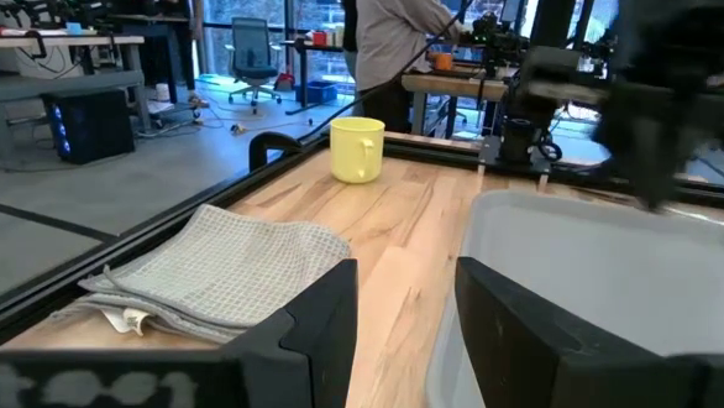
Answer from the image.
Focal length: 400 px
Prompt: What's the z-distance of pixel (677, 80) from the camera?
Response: 10.0in

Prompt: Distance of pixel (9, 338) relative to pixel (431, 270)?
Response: 14.5in

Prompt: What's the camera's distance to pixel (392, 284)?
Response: 15.8in

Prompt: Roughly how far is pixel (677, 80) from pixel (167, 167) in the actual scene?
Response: 137.3in

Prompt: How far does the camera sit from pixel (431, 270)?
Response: 16.9in

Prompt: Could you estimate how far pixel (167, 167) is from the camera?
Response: 128.0in

